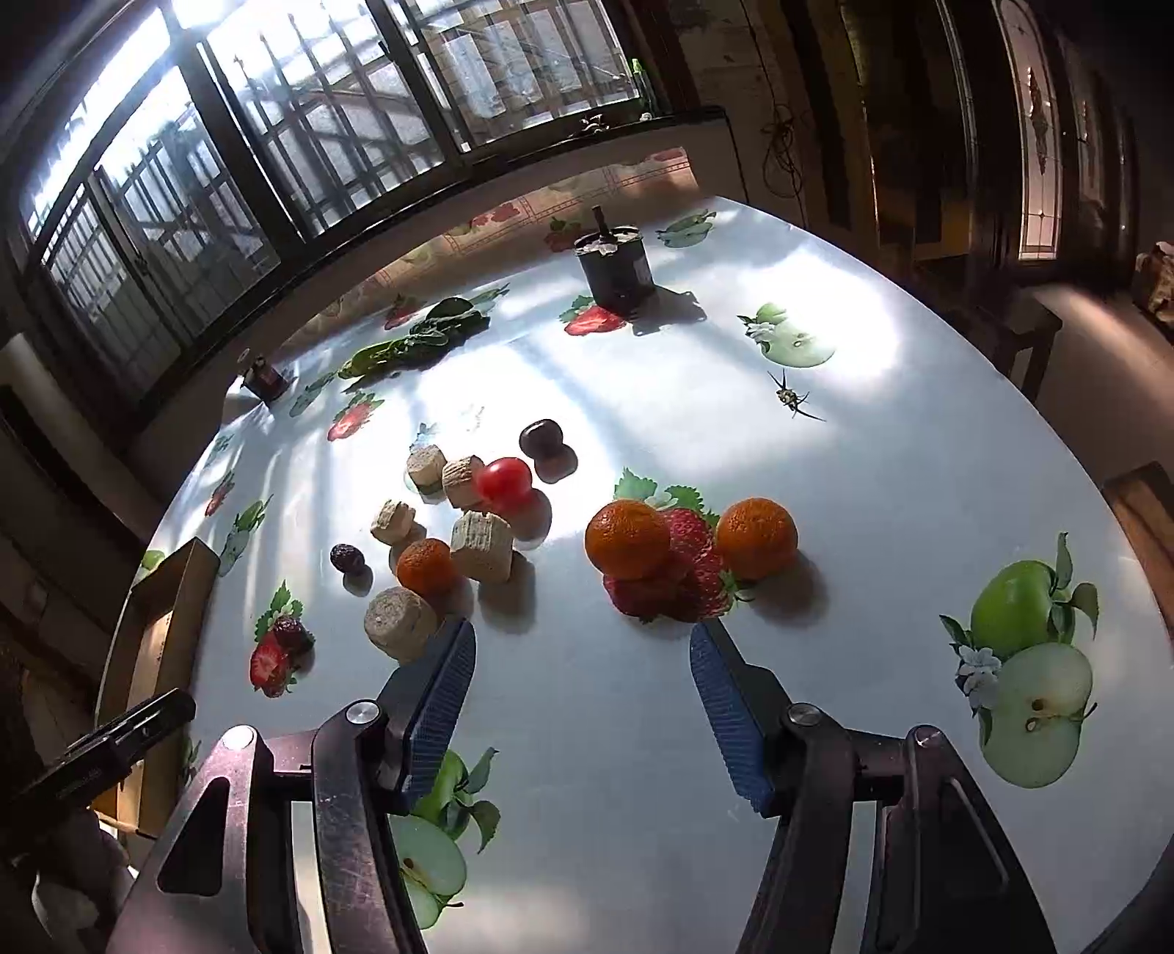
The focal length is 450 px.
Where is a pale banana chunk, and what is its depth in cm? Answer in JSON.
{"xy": [483, 538], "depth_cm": 20.4}
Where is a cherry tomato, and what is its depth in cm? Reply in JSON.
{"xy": [507, 481], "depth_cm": 23.1}
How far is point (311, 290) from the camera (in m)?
1.068
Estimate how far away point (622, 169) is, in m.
0.481
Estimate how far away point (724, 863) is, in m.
0.110
